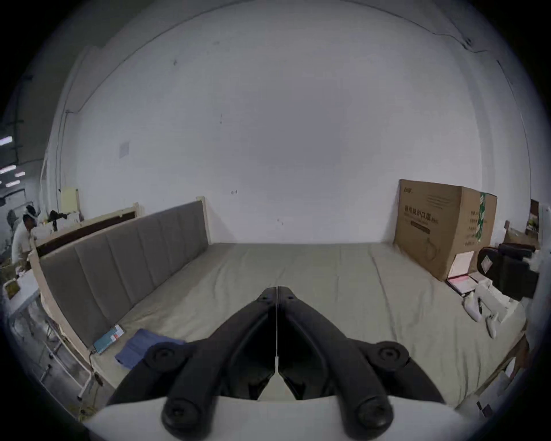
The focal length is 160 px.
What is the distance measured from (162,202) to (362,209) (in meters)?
1.671

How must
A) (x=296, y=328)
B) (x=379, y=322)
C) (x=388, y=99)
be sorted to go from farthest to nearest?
1. (x=388, y=99)
2. (x=379, y=322)
3. (x=296, y=328)

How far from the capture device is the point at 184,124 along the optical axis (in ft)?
3.486

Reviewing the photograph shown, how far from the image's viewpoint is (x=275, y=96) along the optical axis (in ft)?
3.081

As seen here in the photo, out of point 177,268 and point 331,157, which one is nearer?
point 177,268

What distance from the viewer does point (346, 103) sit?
2.906 ft

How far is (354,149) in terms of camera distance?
3.195 ft

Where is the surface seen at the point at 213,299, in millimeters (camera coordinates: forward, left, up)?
(605, 263, -329)

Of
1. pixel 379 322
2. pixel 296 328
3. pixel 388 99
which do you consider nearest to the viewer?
pixel 296 328

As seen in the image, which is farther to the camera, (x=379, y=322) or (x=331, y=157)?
(x=331, y=157)

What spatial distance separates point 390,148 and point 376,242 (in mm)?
726

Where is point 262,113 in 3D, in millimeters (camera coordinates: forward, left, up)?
(986, 95, 757)

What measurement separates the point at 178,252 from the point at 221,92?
3.923ft

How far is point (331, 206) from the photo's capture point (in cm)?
110.1

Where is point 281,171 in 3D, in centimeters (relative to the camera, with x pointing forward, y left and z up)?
(108.3, -4.3, 34.2)

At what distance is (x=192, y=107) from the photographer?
101.7cm

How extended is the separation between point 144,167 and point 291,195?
1430 mm

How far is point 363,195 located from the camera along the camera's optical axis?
1.051 m

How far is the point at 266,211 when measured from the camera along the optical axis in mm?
1171

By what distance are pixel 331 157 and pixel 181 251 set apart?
114.2 centimetres

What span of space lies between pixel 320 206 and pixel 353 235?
1.134 feet

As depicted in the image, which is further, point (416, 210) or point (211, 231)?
point (211, 231)

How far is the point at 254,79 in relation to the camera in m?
0.913
